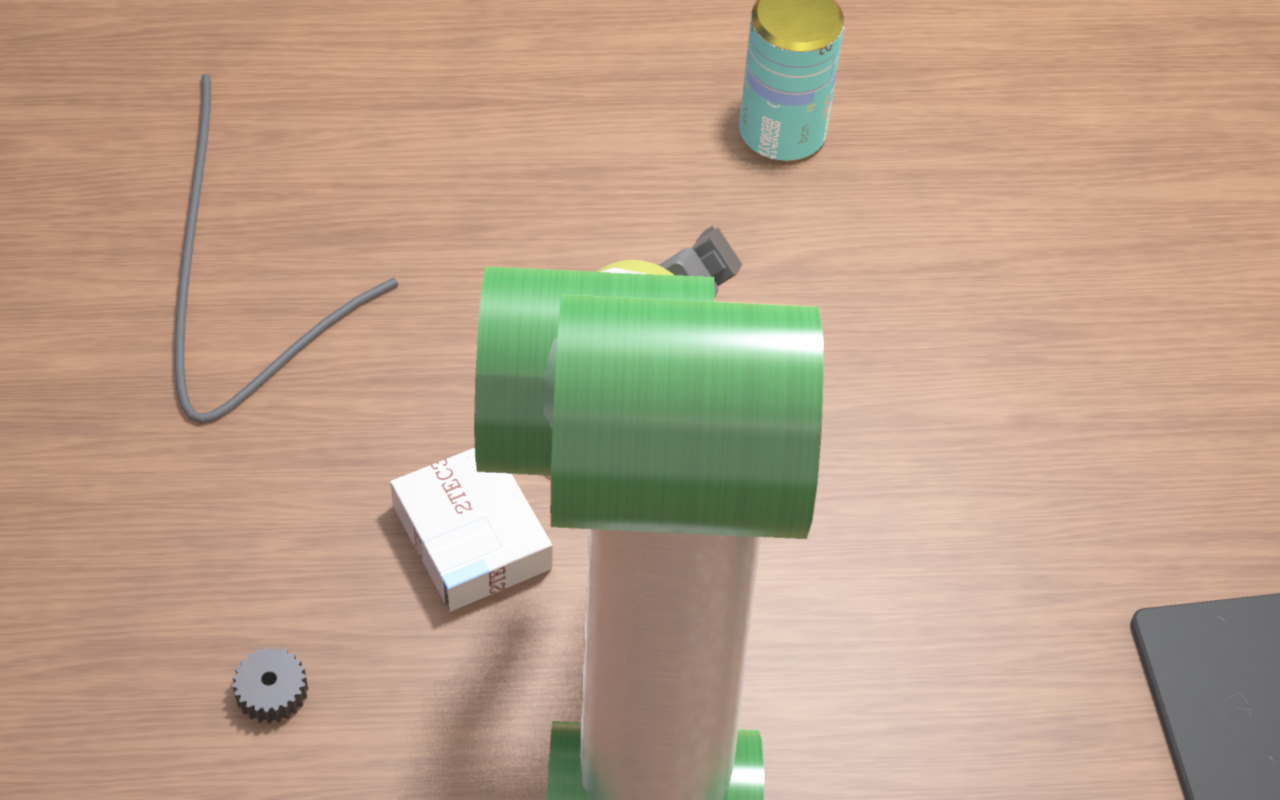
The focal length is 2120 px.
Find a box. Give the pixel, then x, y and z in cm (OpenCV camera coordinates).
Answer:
(470, 529), at (-10.7, 8.2, 134.2)

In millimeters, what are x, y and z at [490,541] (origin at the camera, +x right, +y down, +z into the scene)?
(-94, 89, 1338)

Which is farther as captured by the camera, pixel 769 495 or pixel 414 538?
pixel 414 538

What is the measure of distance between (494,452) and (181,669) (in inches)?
17.46

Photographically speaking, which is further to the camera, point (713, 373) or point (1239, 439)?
point (1239, 439)

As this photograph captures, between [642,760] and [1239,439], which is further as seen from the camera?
[1239,439]

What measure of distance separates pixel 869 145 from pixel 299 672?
600mm

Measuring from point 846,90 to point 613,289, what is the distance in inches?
28.16

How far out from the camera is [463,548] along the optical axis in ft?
4.376

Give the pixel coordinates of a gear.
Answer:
(274, 695)

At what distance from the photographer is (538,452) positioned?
3.119 feet

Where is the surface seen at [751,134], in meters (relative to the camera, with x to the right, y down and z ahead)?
(0.082, -0.196, 1.565)

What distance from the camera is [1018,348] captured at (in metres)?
1.482

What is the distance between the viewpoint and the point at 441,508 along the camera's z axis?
1351 mm

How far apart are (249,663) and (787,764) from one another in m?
0.334

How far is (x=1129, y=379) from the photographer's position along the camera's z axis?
1.470 meters

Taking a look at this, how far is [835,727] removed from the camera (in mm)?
1304

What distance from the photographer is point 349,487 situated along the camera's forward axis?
1.393 metres

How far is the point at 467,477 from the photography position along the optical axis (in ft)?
4.479
